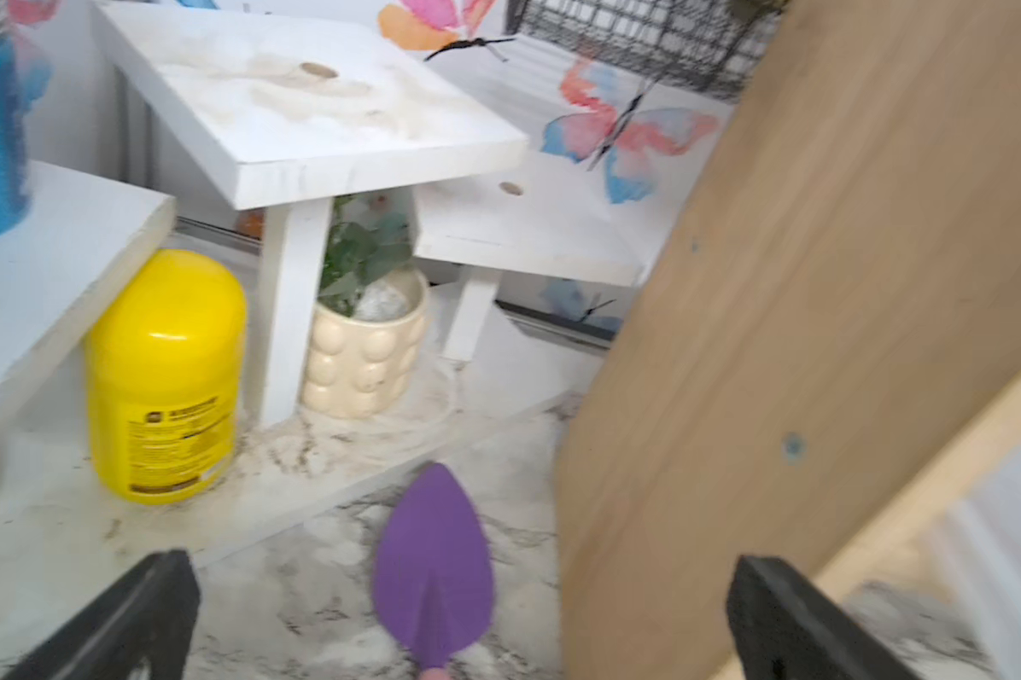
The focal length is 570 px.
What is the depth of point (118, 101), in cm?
47.0
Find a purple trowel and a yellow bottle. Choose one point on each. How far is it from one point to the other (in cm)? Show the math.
Purple trowel: at (433, 565), depth ≈ 33.4 cm
Yellow bottle: at (166, 341), depth ≈ 25.5 cm
Offset across the image ≈ 17.5 cm
Depth offset = 33.4 − 25.5 = 7.9 cm
Straight-line distance = √(offset across the image² + depth offset²) = √(17.5² + 7.9²) = 19.2 cm
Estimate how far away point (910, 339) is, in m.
0.161
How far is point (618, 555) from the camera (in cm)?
29.4
